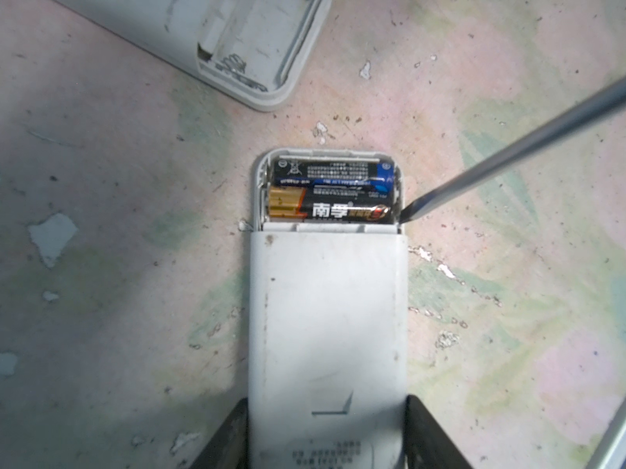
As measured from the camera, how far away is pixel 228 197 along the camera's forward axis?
0.332ft

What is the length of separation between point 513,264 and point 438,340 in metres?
0.047

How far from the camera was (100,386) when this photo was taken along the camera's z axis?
0.092m

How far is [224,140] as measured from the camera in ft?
0.336

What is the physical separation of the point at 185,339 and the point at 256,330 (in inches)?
1.28

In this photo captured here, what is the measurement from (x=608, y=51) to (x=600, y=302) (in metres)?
0.113

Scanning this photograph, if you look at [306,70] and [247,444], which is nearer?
[247,444]

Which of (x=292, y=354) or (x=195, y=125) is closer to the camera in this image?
(x=292, y=354)

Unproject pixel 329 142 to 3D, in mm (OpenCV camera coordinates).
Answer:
(7, -34, 108)

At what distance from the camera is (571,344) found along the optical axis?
0.112m

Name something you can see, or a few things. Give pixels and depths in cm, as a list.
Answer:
- black-and-blue battery (331, 174): 9.2 cm
- black-and-gold battery (327, 209): 9.0 cm
- white remote (327, 317): 8.2 cm
- floral desk (103, 284): 9.5 cm

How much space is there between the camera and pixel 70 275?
9.4 centimetres

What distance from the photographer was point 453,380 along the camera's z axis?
0.104 metres

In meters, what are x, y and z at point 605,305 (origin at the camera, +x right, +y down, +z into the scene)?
(0.139, 0.031, 0.115)

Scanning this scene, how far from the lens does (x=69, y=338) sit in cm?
9.2

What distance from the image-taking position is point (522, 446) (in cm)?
10.5

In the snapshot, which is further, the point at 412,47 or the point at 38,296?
the point at 412,47

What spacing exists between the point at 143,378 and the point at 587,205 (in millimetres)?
201
